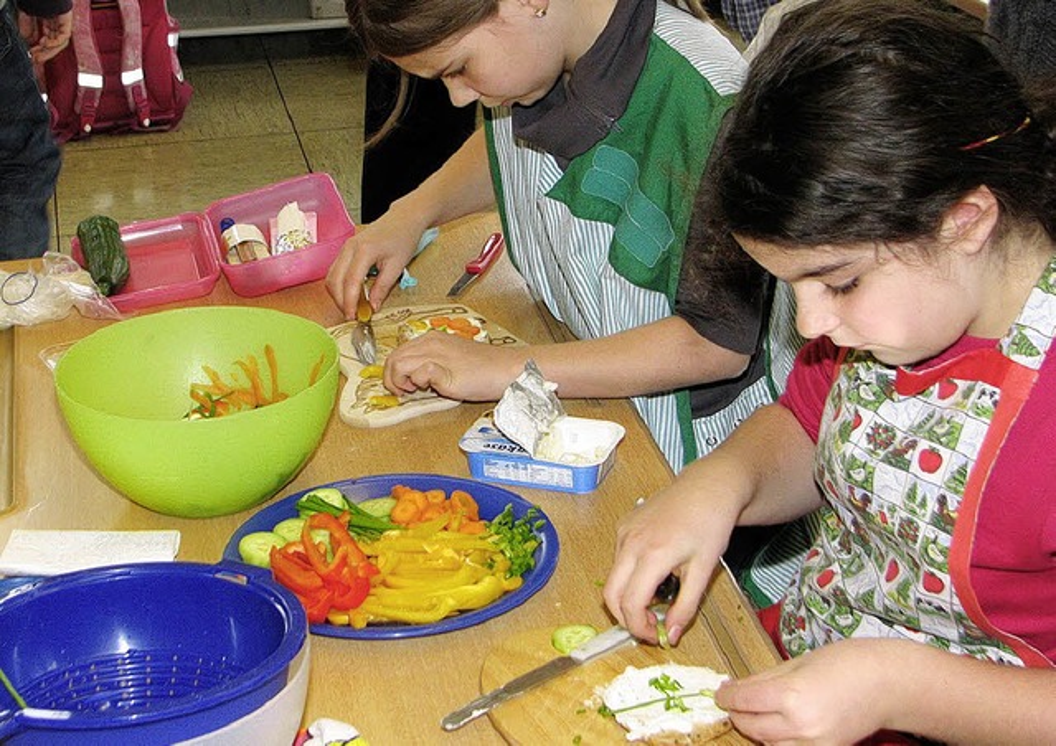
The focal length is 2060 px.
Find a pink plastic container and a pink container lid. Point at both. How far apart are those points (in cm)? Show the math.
Pink plastic container: at (165, 261), depth ≈ 220.5 cm
Pink container lid: at (261, 218), depth ≈ 224.2 cm
Offset in the image plane ≈ 10.9 cm
Depth offset = 224.2 − 220.5 = 3.7 cm
Total distance = √(offset in the image plane² + depth offset²) = √(10.9² + 3.7²) = 11.5 cm
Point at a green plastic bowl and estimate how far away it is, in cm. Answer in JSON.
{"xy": [157, 400], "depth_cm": 182.5}
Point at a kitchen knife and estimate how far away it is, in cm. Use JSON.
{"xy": [538, 675], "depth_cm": 150.7}
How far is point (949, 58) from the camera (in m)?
1.447
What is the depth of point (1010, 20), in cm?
186.7
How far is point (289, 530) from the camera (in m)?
1.661
